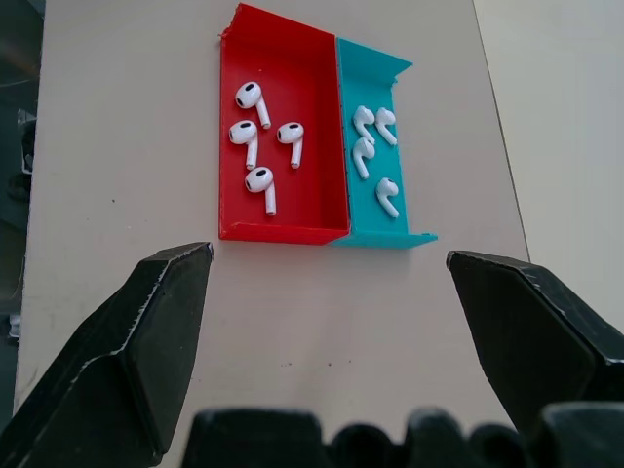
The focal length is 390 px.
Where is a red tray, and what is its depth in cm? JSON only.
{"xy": [269, 49], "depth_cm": 27.4}
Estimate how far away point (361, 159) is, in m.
0.284
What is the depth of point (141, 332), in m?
0.061
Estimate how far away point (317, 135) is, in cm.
27.7
